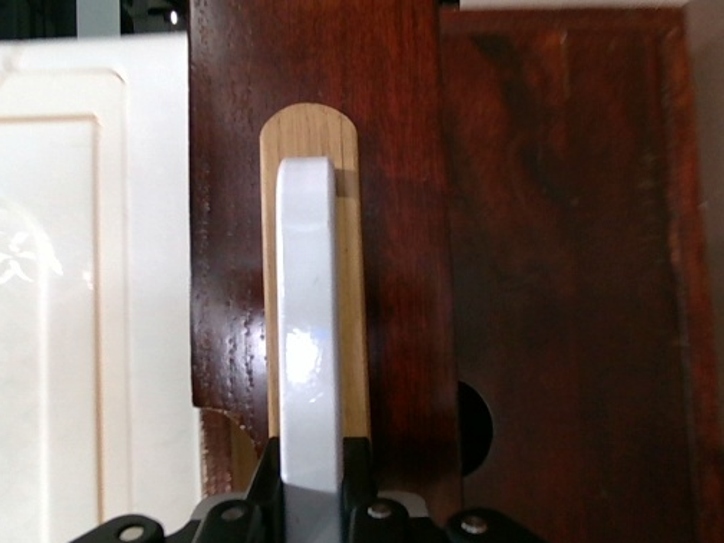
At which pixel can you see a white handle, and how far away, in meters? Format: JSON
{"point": [309, 326], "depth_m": 0.138}
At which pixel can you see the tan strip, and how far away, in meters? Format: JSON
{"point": [354, 267], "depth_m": 0.155}
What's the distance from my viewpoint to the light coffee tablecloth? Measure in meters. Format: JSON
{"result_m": null}
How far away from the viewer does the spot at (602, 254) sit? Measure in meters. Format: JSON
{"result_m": 0.217}
